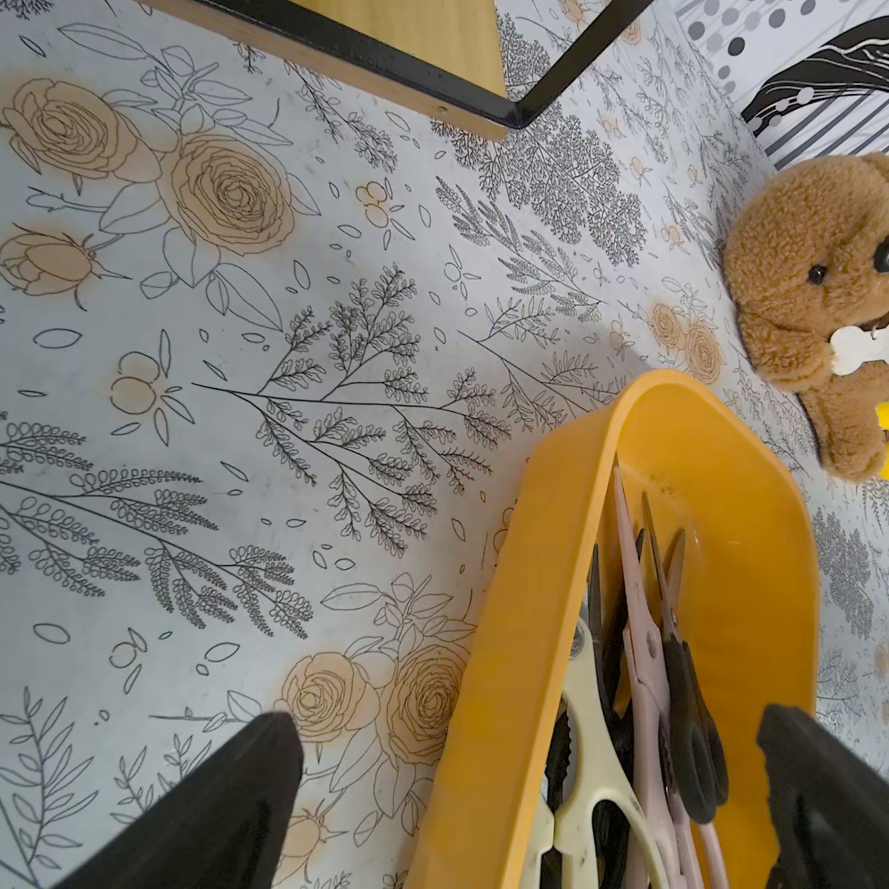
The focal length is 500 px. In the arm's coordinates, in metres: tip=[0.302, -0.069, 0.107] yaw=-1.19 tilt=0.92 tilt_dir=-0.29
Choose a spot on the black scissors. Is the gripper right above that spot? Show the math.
Black scissors: pixel (696, 748)
Spot straight below the gripper: (336, 656)
Offset right in the picture ≈ 0.135 m
Offset up in the picture ≈ -0.043 m
Picture right, in the arm's axes = (cos(yaw), sin(yaw)) = (cos(-1.19), sin(-1.19)) = (0.372, -0.928)
Picture up, in the arm's axes = (-sin(yaw), cos(yaw)) = (0.928, 0.372)
Move = offset right × picture right + offset up × picture up = 0.135 × (0.372, -0.928) + (-0.043) × (0.928, 0.372) = (0.010, -0.141) m
Goal = tip + move = (0.302, -0.069) + (0.010, -0.141) = (0.312, -0.210) m
Distance to move = √(0.010² + (-0.141)²) = 0.141 m
Lined up (within 0.02 m)? 0.141 ≥ 0.02, so no
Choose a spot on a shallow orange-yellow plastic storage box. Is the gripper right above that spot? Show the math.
Shallow orange-yellow plastic storage box: pixel (721, 489)
Spot straight below the gripper: (336, 656)
Offset right in the picture ≈ 0.184 m
Offset up in the picture ≈ 0.063 m
Picture right, in the arm's axes = (cos(yaw), sin(yaw)) = (cos(-1.19), sin(-1.19)) = (0.372, -0.928)
Picture up, in the arm's axes = (-sin(yaw), cos(yaw)) = (0.928, 0.372)
Move = offset right × picture right + offset up × picture up = 0.184 × (0.372, -0.928) + 0.063 × (0.928, 0.372) = (0.127, -0.147) m
Goal = tip + move = (0.302, -0.069) + (0.127, -0.147) = (0.429, -0.216) m
Distance to move = √(0.127² + (-0.147)²) = 0.194 m
Lined up (within 0.02 m)? 0.194 ≥ 0.02, so no
